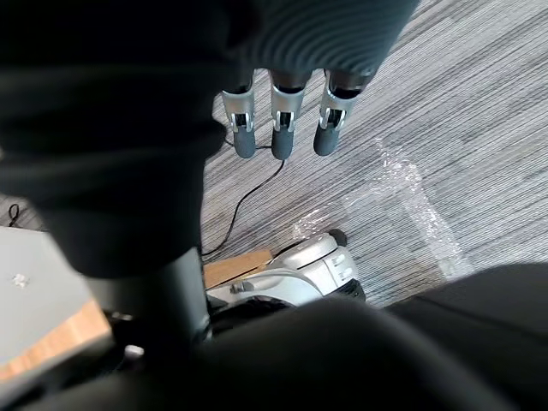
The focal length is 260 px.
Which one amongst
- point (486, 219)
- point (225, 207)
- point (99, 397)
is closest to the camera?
point (99, 397)

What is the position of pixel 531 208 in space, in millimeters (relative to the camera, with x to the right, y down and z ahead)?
(613, -17, 592)

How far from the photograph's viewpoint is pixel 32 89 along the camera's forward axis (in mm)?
44

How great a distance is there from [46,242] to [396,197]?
3.704ft

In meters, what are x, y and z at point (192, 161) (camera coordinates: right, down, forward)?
(-0.018, -0.013, 0.061)

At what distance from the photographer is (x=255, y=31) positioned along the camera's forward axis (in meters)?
0.06

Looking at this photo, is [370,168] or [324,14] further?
[370,168]

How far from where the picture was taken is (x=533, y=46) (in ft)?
1.93

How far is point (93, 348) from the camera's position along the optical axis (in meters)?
0.07

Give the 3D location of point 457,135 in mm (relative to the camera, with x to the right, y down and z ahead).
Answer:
(473, -199, 640)

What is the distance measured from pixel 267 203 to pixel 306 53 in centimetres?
71.9

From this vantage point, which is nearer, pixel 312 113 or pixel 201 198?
pixel 201 198

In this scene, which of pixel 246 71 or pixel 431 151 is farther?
pixel 431 151

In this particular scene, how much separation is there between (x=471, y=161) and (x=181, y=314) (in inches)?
30.68

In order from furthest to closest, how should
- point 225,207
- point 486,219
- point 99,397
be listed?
point 225,207, point 486,219, point 99,397

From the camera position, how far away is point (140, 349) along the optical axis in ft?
0.25

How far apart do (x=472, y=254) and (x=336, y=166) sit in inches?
15.62

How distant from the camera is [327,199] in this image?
73.4 cm

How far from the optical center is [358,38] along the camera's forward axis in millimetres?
67

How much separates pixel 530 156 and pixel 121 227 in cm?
85.0

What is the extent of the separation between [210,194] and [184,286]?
796mm

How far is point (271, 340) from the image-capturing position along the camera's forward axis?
6.2 centimetres

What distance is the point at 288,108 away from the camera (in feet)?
0.49
